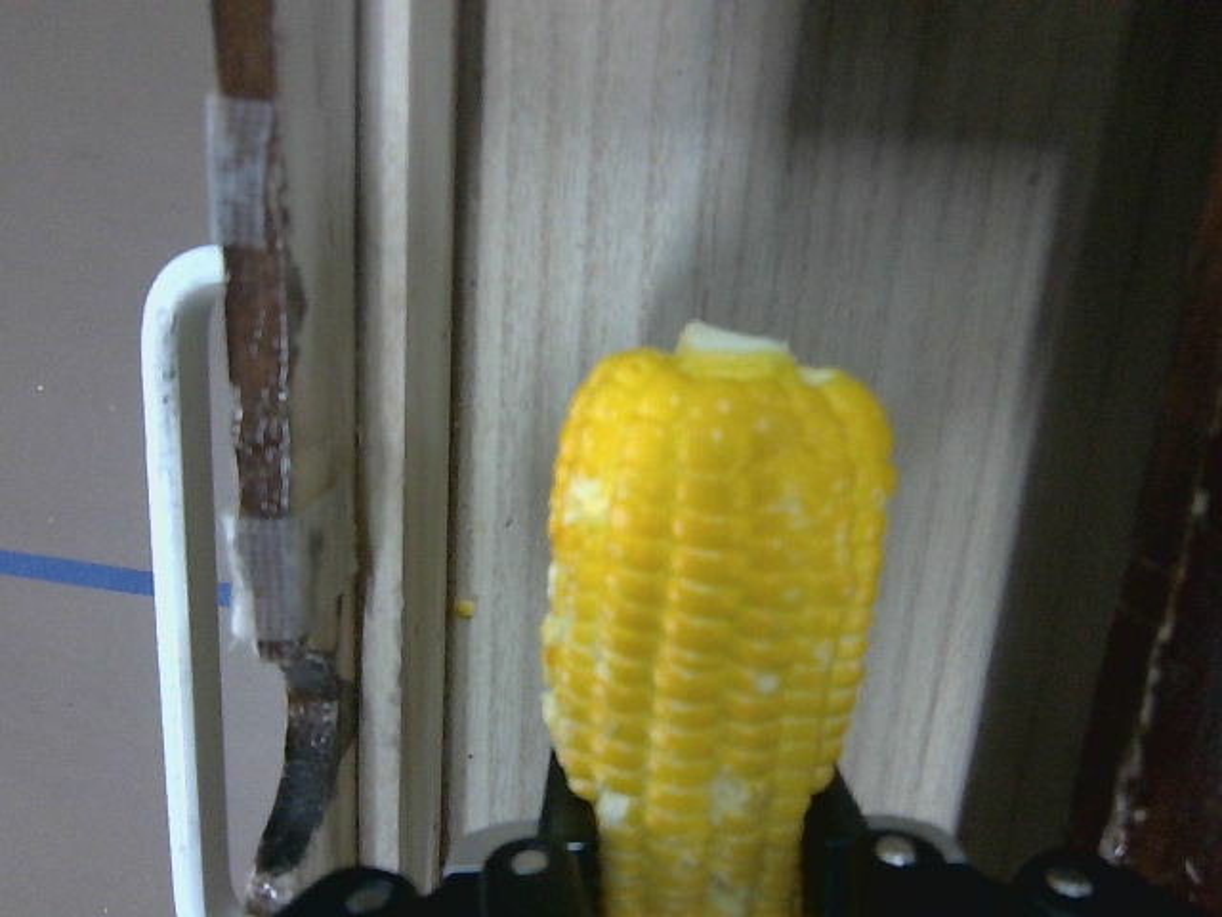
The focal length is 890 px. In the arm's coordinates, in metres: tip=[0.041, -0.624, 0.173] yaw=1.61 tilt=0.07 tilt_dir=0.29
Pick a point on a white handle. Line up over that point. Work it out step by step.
White handle: pixel (188, 287)
Spot straight below the gripper: (663, 652)
Offset right in the picture ≈ -0.092 m
Offset up in the picture ≈ 0.090 m
Picture right, in the arm's axes = (cos(yaw), sin(yaw)) = (cos(1.61), sin(1.61)) = (-0.039, 0.999)
Picture up, in the arm's axes = (-sin(yaw), cos(yaw)) = (-0.999, -0.039)
Move = offset right × picture right + offset up × picture up = -0.092 × (-0.039, 0.999) + 0.090 × (-0.999, -0.039) = (-0.086, -0.095) m
Target = tip + move = (0.041, -0.624) + (-0.086, -0.095) = (-0.045, -0.719) m
Length of the move = √((-0.086)² + (-0.095)²) = 0.128 m
Already lined up (within 0.02 m)? 0.128 ≥ 0.02, so no
